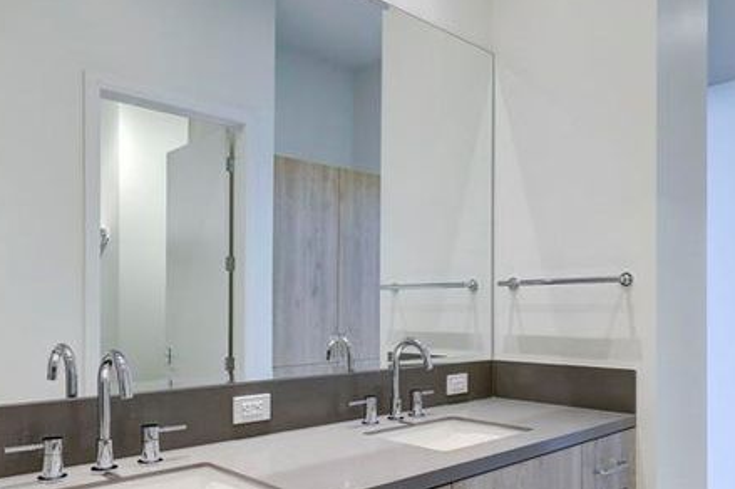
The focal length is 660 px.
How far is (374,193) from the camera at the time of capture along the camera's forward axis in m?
2.28

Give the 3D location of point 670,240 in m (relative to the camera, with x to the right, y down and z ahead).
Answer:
(0.98, 0.00, 2.11)

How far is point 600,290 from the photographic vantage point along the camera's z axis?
7.06 ft

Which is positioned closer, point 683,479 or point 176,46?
point 176,46

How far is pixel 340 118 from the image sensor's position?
85.2 inches

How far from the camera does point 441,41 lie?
2440mm

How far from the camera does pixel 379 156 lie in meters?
2.31

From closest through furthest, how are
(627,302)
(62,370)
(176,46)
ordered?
(62,370) < (176,46) < (627,302)

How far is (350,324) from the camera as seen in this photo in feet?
6.90

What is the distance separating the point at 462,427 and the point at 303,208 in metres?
0.86

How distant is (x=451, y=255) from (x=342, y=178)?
56 cm

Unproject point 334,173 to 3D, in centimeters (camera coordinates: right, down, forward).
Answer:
(-10, -21, 214)

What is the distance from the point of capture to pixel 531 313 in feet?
7.77

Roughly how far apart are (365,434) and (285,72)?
1.07m

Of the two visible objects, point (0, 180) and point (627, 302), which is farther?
point (627, 302)

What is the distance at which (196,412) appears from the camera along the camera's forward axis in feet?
5.18

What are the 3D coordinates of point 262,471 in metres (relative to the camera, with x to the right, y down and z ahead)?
(-0.22, 0.48, 1.32)

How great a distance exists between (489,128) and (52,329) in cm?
173

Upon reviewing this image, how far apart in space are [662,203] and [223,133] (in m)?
1.35

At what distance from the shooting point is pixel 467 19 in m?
2.53

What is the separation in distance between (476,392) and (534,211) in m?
0.69

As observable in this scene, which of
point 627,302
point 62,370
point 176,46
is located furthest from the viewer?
point 627,302

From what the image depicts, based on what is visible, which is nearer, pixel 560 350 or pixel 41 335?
pixel 41 335
